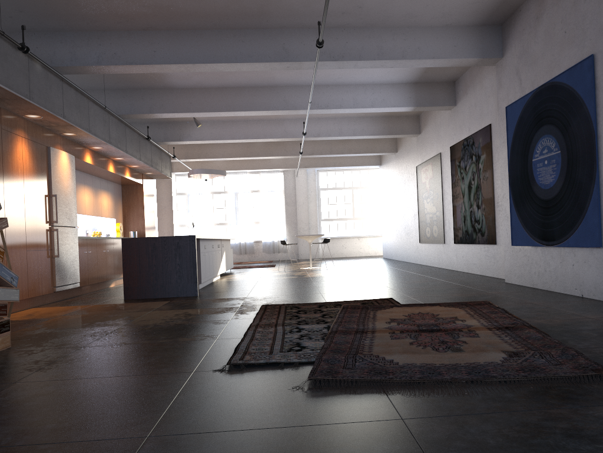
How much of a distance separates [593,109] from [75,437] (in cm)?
579

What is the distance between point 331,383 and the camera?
113 inches

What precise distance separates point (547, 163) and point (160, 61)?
5613mm

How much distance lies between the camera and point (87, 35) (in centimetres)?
758

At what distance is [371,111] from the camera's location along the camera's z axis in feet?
36.2

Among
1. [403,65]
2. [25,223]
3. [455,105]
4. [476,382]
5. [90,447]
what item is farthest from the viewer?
[455,105]

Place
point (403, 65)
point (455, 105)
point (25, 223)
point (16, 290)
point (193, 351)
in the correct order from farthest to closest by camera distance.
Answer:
1. point (455, 105)
2. point (403, 65)
3. point (25, 223)
4. point (16, 290)
5. point (193, 351)

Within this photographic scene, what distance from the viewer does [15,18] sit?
7058mm

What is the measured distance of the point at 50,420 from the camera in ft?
8.16

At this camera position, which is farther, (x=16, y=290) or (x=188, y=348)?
(x=16, y=290)

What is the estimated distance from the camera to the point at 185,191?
71.7 feet

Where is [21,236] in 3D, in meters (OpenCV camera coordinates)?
(-4.18, -0.02, 7.22)

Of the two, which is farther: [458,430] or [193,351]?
[193,351]

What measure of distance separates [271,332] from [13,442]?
8.04 ft

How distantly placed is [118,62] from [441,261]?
8.14 metres

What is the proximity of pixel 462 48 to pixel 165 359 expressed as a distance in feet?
21.5

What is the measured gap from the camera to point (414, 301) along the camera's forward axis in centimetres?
641

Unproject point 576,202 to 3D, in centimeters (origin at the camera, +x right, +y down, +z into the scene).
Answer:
(298, -42, 615)

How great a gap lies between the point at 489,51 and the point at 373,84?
3188mm

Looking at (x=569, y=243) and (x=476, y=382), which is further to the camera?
(x=569, y=243)

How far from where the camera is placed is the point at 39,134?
25.8 ft

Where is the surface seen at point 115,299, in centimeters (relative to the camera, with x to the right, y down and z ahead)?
(-326, 97, 817)

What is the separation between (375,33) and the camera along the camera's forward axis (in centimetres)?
788
